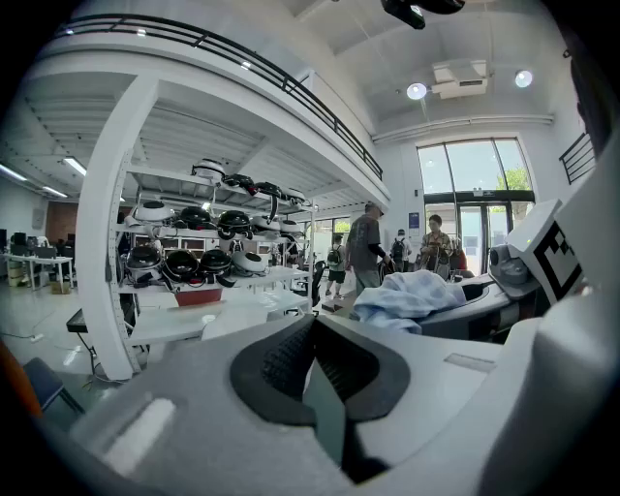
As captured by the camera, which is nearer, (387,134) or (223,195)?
(223,195)

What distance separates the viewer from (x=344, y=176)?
2.350 m

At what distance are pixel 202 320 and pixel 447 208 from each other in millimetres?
5311

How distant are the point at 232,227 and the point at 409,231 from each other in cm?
417.9

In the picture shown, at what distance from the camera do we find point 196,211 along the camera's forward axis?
1029 millimetres

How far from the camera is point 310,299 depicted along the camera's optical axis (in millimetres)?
1868

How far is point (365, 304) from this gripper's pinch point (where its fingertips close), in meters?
0.057

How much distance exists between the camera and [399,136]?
3266 mm

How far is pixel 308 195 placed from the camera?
3.672 metres

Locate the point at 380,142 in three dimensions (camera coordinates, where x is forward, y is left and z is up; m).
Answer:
(3.872, -2.169, 3.263)

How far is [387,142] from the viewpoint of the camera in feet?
12.294

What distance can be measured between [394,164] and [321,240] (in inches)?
143.50

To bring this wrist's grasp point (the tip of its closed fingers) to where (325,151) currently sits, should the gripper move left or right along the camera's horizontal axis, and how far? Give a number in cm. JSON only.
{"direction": "right", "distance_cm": 16.9}

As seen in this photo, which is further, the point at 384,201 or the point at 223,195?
the point at 384,201

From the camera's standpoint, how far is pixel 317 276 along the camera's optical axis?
2.406 meters

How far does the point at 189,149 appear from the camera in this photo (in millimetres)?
1679

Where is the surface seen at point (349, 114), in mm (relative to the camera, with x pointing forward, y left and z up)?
(2905, -932, 3278)

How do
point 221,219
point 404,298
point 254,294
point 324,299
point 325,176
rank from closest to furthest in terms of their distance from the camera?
point 404,298 < point 221,219 < point 254,294 < point 325,176 < point 324,299

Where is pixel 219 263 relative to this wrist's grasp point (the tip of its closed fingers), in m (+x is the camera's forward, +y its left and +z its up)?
(1.078, 0.842, -0.117)

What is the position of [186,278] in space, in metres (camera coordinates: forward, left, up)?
(0.904, 0.957, -0.256)

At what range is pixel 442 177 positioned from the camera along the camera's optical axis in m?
3.001

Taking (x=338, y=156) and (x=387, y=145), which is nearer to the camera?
(x=338, y=156)

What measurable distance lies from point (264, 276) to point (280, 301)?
0.479m

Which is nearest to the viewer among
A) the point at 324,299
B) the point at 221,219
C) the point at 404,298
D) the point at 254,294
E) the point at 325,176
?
the point at 404,298

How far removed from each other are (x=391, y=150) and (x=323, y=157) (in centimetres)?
340.2

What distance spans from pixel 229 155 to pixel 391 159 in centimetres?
429.5

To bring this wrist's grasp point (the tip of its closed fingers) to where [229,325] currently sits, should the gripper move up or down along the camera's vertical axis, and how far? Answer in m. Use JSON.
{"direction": "down", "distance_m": 0.574}
